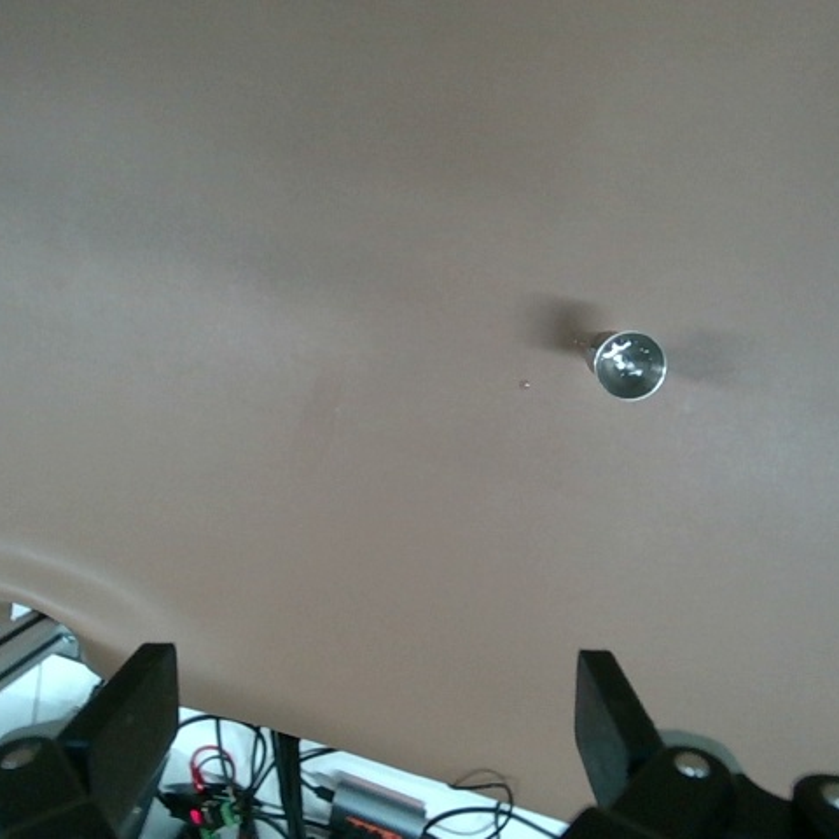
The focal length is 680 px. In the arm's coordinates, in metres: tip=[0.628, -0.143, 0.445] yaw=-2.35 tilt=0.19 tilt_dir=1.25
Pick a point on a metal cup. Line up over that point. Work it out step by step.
Metal cup: at (626, 359)
Where the gripper would land: (495, 409)
Error right in the image ~ 0.098 m
Error up in the image ~ 0.053 m
Image right, in the arm's axes = (cos(yaw), sin(yaw)) = (cos(-2.35), sin(-2.35)) = (-0.703, -0.711)
Image up, in the arm's axes = (-sin(yaw), cos(yaw)) = (0.711, -0.703)
Move = error right * image right + error up * image up = 0.098 * (-0.703, -0.711) + 0.053 * (0.711, -0.703) = (-0.031, -0.107) m
Target = tip + move = (0.628, -0.143) + (-0.031, -0.107) = (0.597, -0.250) m
Length of the move = sqrt((-0.031)**2 + (-0.107)**2) = 0.111 m
Already lined up (within 0.02 m)? 0.111 >= 0.02, so no
